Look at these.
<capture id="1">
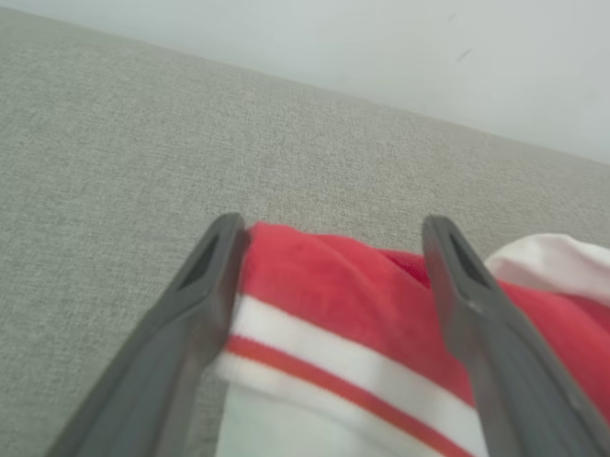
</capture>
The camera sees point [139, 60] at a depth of 284 millimetres.
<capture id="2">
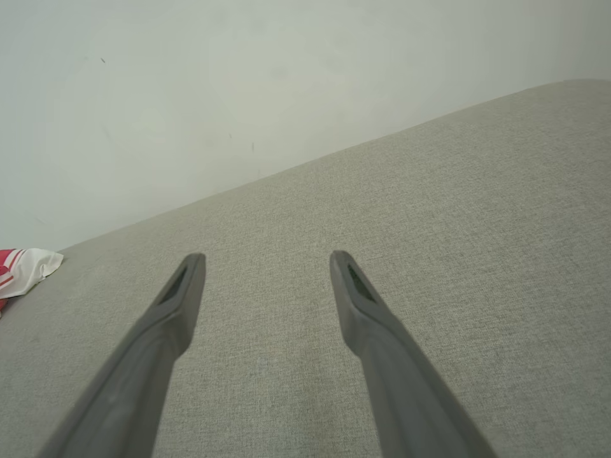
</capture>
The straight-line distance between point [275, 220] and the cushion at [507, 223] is 210 millimetres.
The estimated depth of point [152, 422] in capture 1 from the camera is 66 millimetres.
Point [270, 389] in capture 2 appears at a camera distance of 205 millimetres.
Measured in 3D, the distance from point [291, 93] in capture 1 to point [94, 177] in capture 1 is 158 millimetres.
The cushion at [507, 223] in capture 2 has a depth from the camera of 246 millimetres.
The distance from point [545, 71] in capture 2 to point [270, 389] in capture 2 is 702 millimetres.
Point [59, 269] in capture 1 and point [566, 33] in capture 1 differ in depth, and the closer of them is point [59, 269] in capture 1.
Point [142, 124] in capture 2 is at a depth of 592 millimetres.
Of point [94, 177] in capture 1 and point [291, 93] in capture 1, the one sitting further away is point [291, 93] in capture 1.
